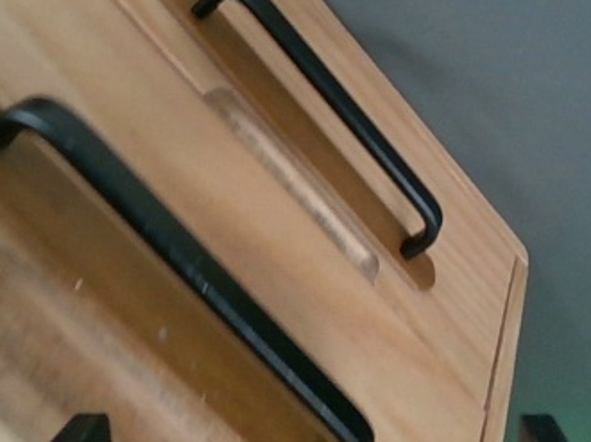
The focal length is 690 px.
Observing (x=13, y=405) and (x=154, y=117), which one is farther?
(x=154, y=117)

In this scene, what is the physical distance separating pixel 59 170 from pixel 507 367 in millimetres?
270

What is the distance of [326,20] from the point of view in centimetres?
43.3

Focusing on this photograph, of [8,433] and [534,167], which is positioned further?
[534,167]

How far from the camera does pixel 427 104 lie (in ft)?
1.492

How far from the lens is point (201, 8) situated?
331 mm

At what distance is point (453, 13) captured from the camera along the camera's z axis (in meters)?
0.415

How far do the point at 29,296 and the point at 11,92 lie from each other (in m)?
0.075

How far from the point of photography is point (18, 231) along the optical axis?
21.9 cm

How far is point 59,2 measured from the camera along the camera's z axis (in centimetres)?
28.0

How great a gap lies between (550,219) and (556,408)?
0.186 meters

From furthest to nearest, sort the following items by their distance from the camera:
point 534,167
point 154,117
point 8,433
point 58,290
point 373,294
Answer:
point 534,167, point 373,294, point 154,117, point 58,290, point 8,433

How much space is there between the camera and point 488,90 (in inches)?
17.05

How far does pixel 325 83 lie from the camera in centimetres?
32.8

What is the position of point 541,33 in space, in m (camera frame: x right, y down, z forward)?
(0.148, -0.114, 0.400)

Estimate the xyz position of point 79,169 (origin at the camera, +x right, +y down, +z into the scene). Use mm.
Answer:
(-63, -15, 207)

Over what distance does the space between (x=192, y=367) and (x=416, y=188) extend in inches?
6.10

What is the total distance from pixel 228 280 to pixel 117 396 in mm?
48

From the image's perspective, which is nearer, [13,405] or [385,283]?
[13,405]

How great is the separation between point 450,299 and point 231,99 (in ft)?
0.535

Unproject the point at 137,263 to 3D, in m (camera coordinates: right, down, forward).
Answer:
(-0.053, 0.014, 0.240)

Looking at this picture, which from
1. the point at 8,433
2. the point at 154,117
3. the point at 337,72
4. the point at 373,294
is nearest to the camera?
the point at 8,433

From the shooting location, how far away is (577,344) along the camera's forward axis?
515 millimetres
